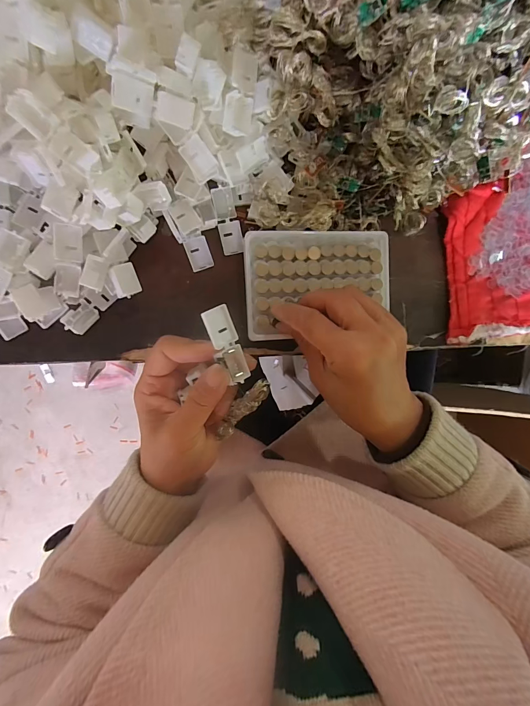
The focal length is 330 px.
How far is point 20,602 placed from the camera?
0.270 metres

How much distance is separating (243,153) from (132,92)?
0.274ft

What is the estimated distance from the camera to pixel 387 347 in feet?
0.748

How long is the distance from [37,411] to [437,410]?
1.064 metres

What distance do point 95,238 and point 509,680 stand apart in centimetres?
35.3

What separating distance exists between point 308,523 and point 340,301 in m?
0.150

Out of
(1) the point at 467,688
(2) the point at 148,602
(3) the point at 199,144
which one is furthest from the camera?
(3) the point at 199,144

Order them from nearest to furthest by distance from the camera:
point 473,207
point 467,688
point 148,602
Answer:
1. point 467,688
2. point 148,602
3. point 473,207

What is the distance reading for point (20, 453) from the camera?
95.8 centimetres

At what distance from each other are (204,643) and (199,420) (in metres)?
0.119

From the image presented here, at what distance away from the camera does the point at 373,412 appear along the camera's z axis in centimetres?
24.4

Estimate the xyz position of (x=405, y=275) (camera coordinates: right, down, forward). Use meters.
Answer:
(0.137, -0.076, 0.323)

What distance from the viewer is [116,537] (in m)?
0.259

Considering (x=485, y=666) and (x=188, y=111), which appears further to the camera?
(x=188, y=111)

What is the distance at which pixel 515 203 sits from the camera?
1.074ft

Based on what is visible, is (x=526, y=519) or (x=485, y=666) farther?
(x=526, y=519)

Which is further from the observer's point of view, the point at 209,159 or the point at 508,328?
the point at 508,328

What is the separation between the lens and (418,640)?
145mm

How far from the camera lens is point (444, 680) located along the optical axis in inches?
5.26

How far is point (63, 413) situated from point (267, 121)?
3.230 feet

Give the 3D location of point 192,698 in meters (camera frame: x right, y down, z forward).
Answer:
(-0.033, 0.157, 0.151)

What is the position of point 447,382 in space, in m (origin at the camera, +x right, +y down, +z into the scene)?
(0.491, 0.079, 0.893)

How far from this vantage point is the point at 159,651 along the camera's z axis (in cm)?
17.6
